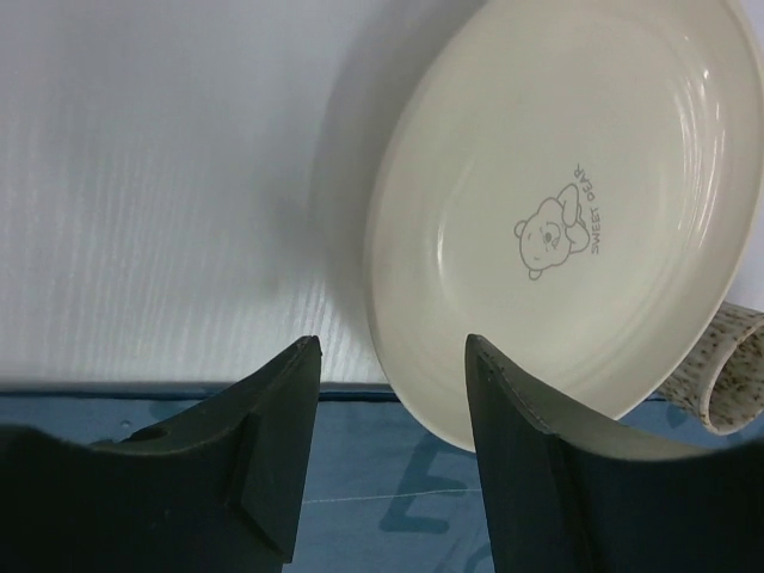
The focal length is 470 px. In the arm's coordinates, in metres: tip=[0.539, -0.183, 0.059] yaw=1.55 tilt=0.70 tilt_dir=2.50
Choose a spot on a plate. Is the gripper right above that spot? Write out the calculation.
Plate: at (566, 197)
Spot straight below the gripper: (355, 314)
Offset right in the picture ≈ 0.095 m
Offset up in the picture ≈ 0.039 m
Picture right, in the arm's axes = (cos(yaw), sin(yaw)) = (cos(1.55), sin(1.55)) = (0.021, 1.000)
Picture up, in the arm's axes = (-sin(yaw), cos(yaw)) = (-1.000, 0.021)
Move = offset right · picture right + offset up · picture up = 0.095 · (0.021, 1.000) + 0.039 · (-1.000, 0.021) = (-0.037, 0.096) m
Target = tip + move = (0.539, -0.183) + (-0.037, 0.096) = (0.502, -0.087) m
Distance to move = √((-0.037)² + 0.096²) = 0.103 m
Lined up (within 0.02 m)? 0.103 ≥ 0.02, so no
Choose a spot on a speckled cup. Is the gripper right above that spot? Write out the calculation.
Speckled cup: at (735, 388)
Spot straight below the gripper: (355, 314)
Offset right in the picture ≈ 0.225 m
Offset up in the picture ≈ -0.076 m
Picture right, in the arm's axes = (cos(yaw), sin(yaw)) = (cos(1.55), sin(1.55)) = (0.021, 1.000)
Picture up, in the arm's axes = (-sin(yaw), cos(yaw)) = (-1.000, 0.021)
Move = offset right · picture right + offset up · picture up = 0.225 · (0.021, 1.000) + (-0.076) · (-1.000, 0.021) = (0.081, 0.223) m
Target = tip + move = (0.539, -0.183) + (0.081, 0.223) = (0.620, 0.040) m
Distance to move = √(0.081² + 0.223²) = 0.237 m
Lined up (within 0.02 m)? 0.237 ≥ 0.02, so no
